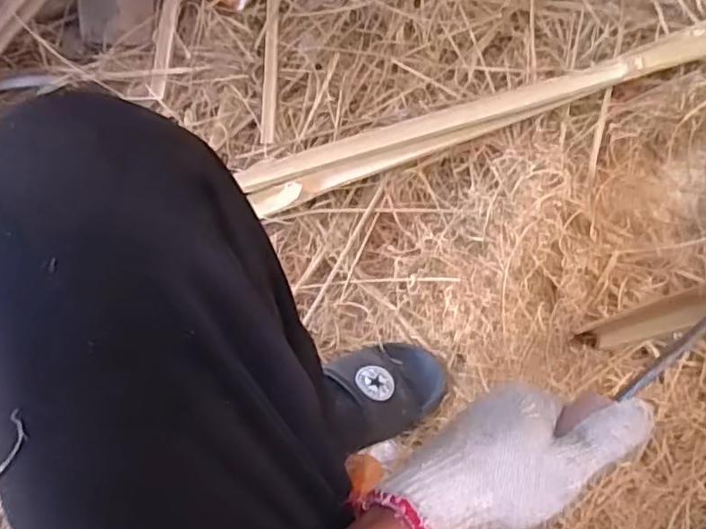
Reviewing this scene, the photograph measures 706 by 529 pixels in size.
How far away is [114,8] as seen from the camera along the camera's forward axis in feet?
2.71

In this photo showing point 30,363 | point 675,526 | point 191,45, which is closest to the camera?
point 30,363

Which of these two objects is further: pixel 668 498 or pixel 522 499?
pixel 668 498

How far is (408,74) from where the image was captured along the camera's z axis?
78.1 centimetres

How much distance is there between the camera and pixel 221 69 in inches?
31.61

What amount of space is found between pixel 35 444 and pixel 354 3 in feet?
2.36

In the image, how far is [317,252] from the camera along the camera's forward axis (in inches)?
29.51

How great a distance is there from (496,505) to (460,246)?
0.45 meters

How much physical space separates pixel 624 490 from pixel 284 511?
0.49 m

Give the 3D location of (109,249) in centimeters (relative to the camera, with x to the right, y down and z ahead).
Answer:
(-8.1, -0.5, 21.2)

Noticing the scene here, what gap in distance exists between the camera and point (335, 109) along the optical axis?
774mm

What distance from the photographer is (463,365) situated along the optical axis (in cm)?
69.7

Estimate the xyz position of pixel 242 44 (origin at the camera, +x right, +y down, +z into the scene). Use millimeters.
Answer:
(-146, -293, 825)

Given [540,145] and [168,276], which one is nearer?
[168,276]

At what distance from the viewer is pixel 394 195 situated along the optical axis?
0.74 m

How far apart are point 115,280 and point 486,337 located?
53.3 centimetres

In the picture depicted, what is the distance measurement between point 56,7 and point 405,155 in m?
0.51

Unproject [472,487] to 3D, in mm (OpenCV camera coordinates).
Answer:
(61, 113, 304)

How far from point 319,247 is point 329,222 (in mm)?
33

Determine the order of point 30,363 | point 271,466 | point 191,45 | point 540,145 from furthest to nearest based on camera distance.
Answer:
point 191,45 > point 540,145 > point 271,466 > point 30,363

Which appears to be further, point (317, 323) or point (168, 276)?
point (317, 323)

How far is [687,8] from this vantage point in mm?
721

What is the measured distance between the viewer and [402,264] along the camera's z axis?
0.74m
